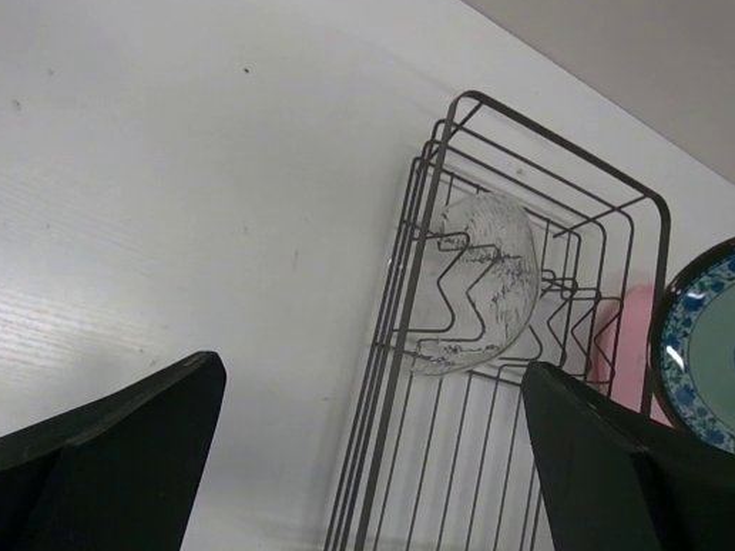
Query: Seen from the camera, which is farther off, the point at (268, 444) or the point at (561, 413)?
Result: The point at (268, 444) is further away.
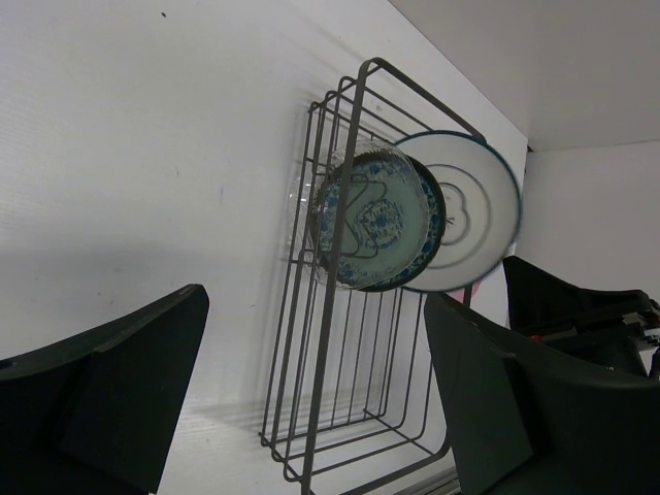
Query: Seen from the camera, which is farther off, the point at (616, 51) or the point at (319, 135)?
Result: The point at (616, 51) is further away.
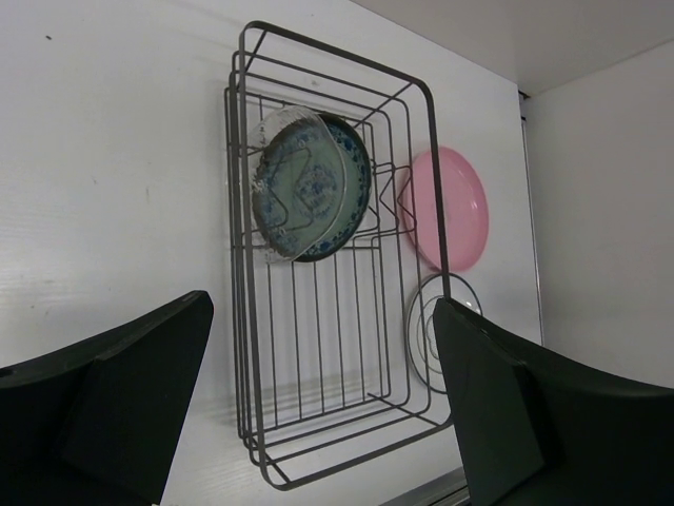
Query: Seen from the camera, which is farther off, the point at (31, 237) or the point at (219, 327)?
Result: The point at (219, 327) is further away.
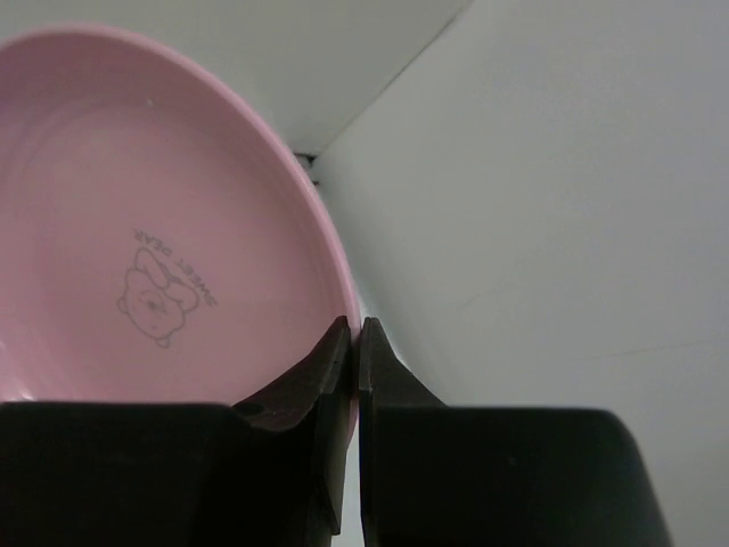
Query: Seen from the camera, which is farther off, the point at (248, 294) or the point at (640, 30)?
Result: The point at (640, 30) is further away.
